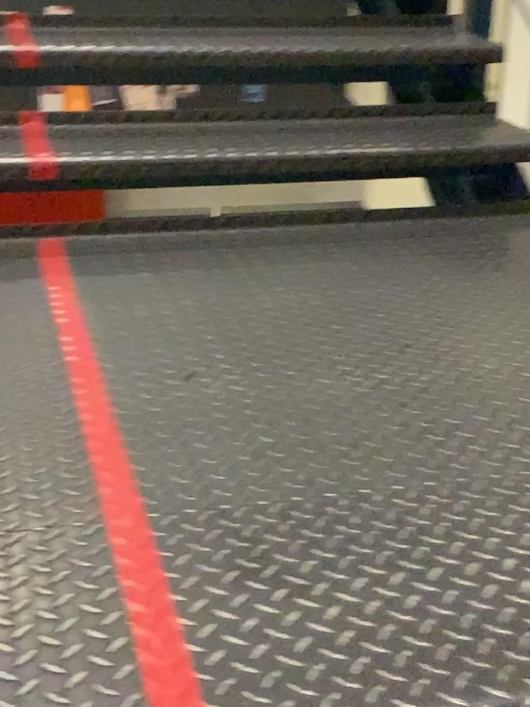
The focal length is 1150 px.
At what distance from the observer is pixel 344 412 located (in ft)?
5.26

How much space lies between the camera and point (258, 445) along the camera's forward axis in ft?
4.93

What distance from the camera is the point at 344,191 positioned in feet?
8.31

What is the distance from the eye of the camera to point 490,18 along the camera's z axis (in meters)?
2.94

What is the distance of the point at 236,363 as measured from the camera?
1758mm

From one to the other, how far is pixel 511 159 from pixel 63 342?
1280mm

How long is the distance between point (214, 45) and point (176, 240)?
707 millimetres

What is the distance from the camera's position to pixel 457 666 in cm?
109

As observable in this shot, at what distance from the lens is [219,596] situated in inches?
46.5

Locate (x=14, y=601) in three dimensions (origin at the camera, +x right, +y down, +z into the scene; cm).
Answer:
(-25, 25, 117)

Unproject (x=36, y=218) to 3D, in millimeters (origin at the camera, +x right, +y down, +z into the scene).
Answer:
(-464, -274, 2343)

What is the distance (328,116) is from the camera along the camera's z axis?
2.67 metres

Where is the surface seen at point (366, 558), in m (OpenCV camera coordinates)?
(0.11, 0.23, 1.26)

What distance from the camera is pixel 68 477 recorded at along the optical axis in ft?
4.62
